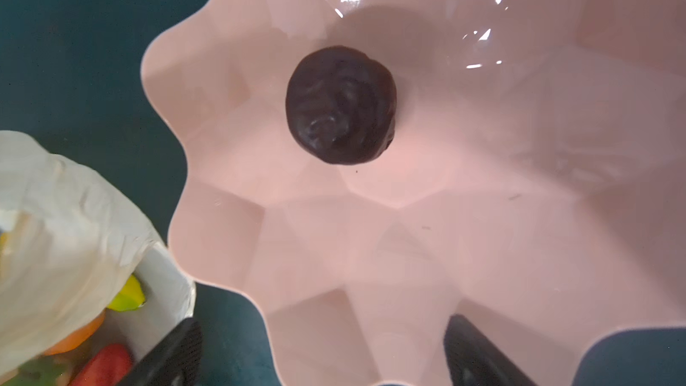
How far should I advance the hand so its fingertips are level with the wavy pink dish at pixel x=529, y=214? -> 5.6 centimetres
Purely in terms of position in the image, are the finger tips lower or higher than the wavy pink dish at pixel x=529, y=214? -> Lower
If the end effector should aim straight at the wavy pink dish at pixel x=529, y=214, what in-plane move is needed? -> Right by 10.6 centimetres and up by 0.9 centimetres
